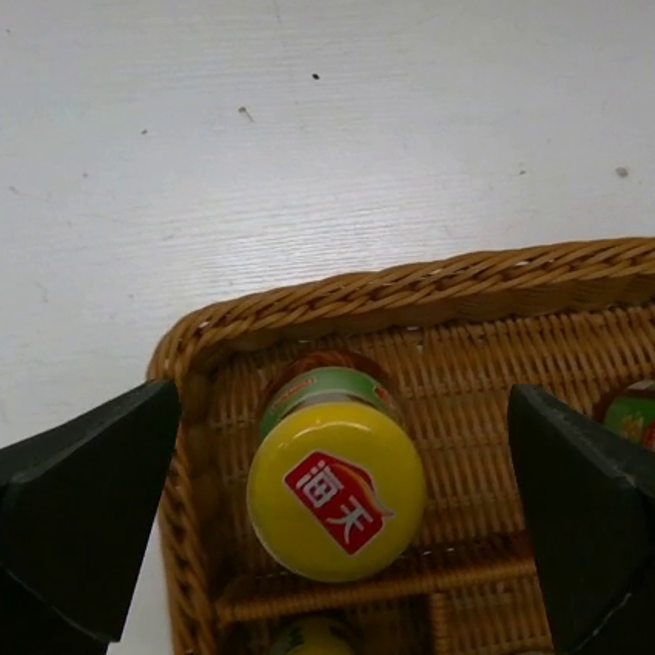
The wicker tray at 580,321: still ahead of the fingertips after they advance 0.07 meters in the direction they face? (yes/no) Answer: yes
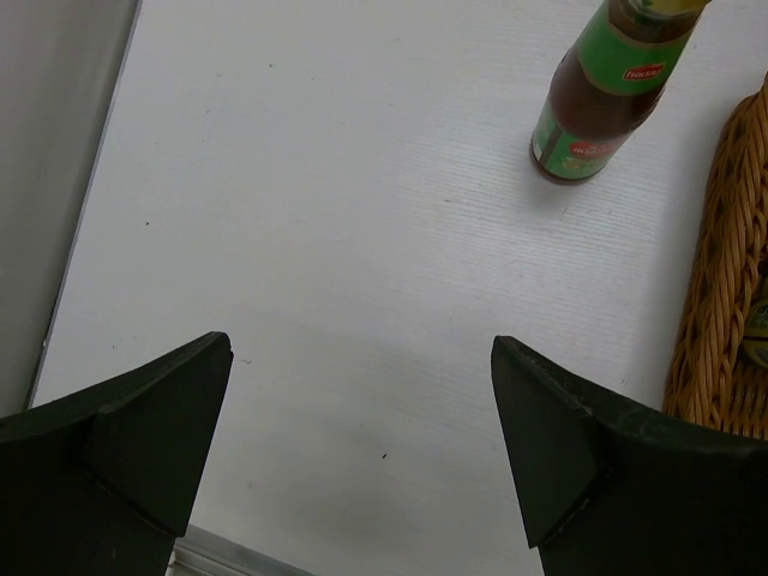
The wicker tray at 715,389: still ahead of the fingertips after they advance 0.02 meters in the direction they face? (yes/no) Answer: yes
